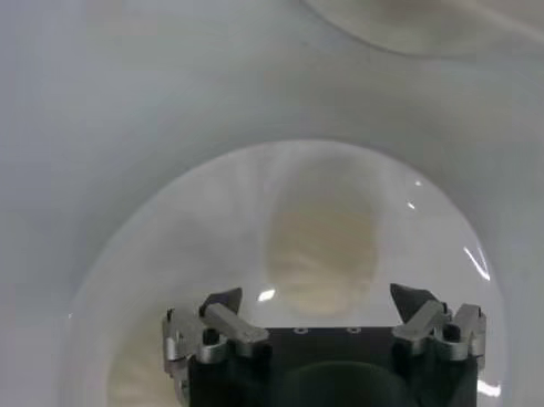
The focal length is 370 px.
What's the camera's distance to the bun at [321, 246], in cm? 26.0cm
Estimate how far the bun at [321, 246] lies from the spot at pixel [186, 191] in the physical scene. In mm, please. 101mm
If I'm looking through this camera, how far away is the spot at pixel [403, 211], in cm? 26.2cm
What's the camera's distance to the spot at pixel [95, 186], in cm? 24.2cm
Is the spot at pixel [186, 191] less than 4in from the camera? no
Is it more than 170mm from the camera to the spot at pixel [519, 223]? yes
